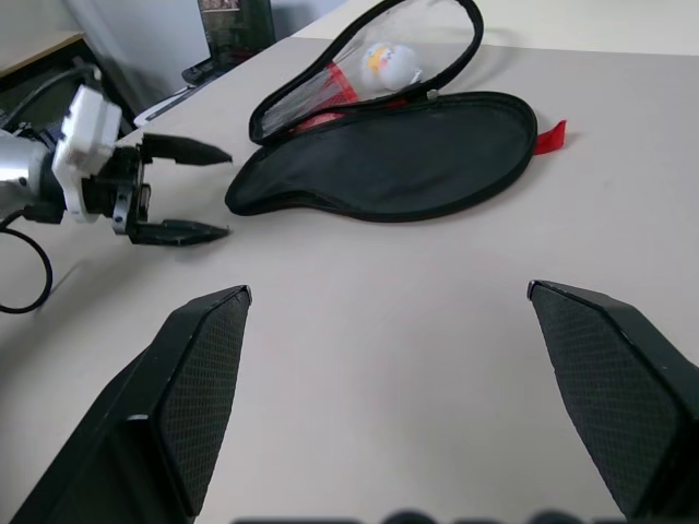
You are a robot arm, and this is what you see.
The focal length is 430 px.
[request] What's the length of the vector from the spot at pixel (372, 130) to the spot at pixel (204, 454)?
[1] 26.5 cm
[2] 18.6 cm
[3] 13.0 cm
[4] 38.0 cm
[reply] 4
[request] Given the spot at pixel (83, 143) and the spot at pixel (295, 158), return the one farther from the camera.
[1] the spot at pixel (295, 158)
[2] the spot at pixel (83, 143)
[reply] 1
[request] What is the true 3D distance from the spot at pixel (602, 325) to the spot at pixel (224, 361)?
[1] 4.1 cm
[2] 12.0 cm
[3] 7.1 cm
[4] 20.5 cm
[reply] 3
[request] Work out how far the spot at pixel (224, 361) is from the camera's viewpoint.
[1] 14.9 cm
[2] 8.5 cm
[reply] 2
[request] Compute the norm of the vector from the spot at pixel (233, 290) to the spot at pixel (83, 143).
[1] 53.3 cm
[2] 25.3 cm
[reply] 2
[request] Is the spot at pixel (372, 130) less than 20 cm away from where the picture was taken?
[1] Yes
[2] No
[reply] 2
